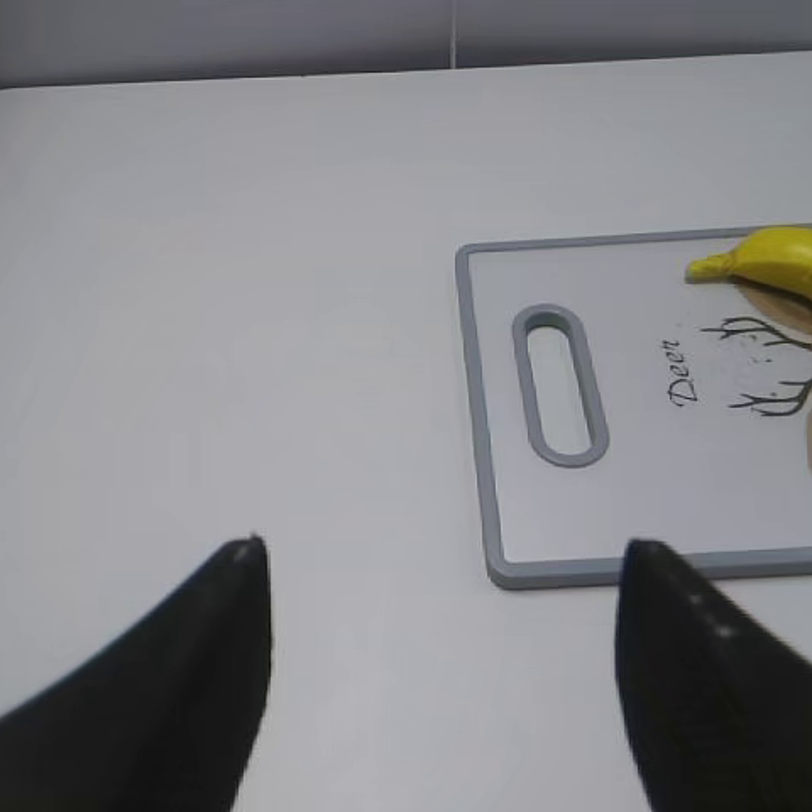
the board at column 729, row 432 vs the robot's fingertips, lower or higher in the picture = higher
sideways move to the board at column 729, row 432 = right by 14.8 centimetres
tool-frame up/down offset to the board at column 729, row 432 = down by 9.7 centimetres
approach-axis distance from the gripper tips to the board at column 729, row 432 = 28.3 centimetres
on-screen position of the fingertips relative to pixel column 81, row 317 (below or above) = below
